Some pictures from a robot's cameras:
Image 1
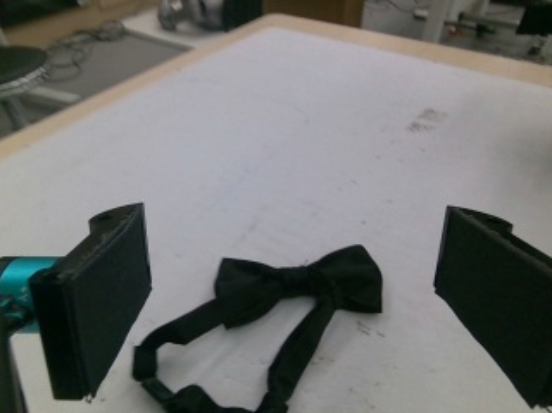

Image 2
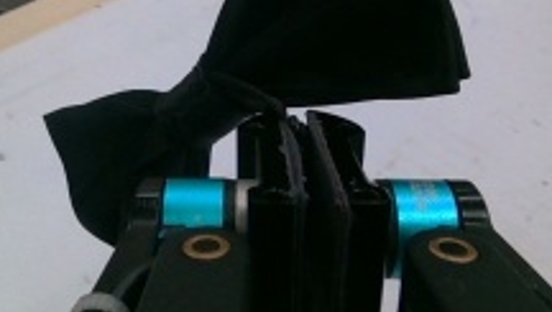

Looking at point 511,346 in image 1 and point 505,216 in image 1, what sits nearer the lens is point 511,346 in image 1.
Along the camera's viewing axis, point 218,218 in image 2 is 85 mm out.
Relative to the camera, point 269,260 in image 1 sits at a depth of 249 mm.
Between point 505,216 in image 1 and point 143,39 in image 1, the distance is 2578 mm.
